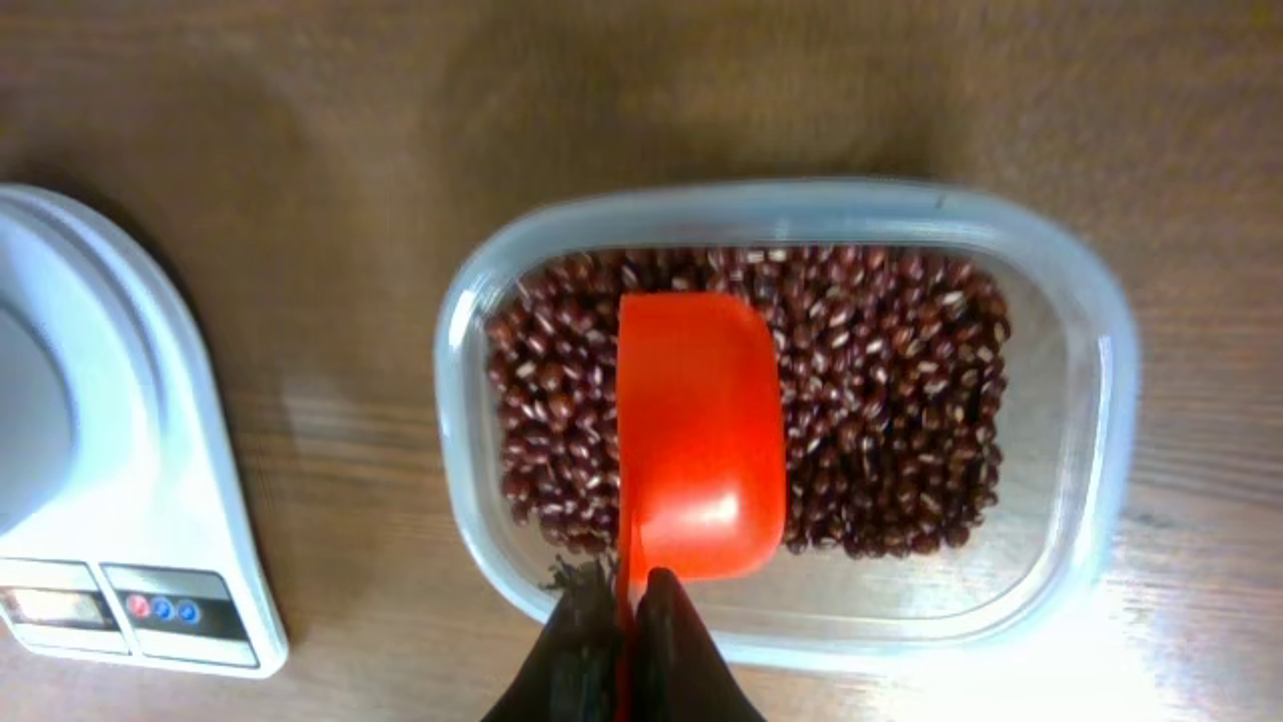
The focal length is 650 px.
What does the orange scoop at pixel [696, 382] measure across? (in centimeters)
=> About 2.8 cm
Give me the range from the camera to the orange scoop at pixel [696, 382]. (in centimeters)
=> About 10.8 cm
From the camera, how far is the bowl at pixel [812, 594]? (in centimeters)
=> About 24.3 cm
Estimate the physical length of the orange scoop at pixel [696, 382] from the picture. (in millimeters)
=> About 51 mm
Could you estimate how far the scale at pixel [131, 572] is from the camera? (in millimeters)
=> About 289 mm
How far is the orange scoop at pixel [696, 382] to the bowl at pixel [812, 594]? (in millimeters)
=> About 168 mm
